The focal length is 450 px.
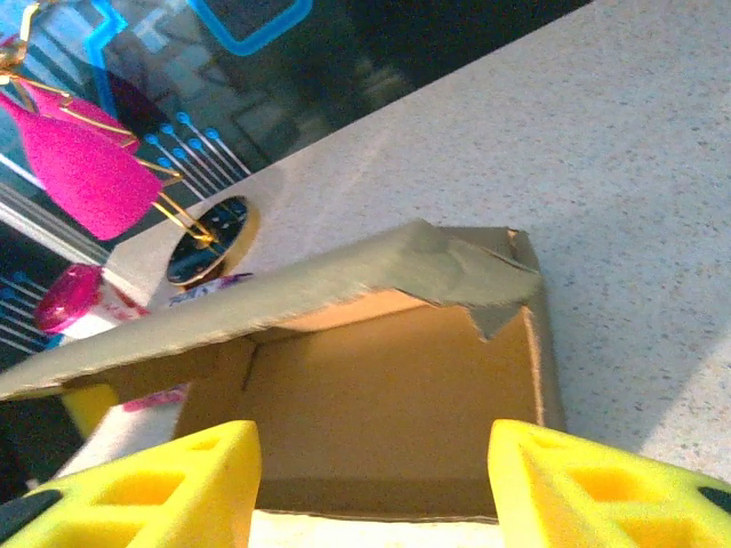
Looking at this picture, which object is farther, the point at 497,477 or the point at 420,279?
the point at 420,279

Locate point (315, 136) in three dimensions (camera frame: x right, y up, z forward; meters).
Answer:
(-0.073, 0.202, 0.634)

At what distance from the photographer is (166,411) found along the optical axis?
465 millimetres

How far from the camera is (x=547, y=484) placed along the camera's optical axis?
6.5 centimetres

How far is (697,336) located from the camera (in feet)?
0.78

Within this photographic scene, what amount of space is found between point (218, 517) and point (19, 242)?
95.6 cm

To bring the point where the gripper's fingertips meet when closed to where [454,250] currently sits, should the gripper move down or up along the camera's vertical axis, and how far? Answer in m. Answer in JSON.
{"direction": "up", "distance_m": 0.043}

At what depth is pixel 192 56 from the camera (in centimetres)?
56.1

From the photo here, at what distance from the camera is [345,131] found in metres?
0.61

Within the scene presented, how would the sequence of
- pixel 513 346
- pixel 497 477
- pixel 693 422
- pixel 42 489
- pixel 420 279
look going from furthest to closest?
pixel 513 346 → pixel 693 422 → pixel 420 279 → pixel 497 477 → pixel 42 489

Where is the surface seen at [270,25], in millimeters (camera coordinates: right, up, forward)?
(-114, 298, 522)

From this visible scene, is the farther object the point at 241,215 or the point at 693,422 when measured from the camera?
the point at 241,215

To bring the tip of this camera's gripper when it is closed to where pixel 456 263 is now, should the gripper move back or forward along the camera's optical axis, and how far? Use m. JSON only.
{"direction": "forward", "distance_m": 0.036}

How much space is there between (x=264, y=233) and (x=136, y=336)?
15.78 inches

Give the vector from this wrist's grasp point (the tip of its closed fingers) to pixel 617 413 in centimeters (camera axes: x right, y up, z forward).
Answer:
(13.3, -3.8, 14.5)

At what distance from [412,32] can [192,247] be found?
39.3cm

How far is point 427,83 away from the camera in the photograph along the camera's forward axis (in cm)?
55.7

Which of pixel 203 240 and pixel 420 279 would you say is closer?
pixel 420 279

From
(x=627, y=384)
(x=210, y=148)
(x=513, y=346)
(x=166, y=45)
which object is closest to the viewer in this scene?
(x=627, y=384)

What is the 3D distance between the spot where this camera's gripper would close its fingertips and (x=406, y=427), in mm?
219

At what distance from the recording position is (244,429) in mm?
86

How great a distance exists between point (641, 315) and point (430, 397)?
13.9 centimetres

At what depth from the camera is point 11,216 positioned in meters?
0.78

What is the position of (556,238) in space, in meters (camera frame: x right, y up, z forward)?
(0.138, 0.029, 0.323)

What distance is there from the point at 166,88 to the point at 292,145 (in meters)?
0.18

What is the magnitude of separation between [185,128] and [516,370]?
22.90 inches

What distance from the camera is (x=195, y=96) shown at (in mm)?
605
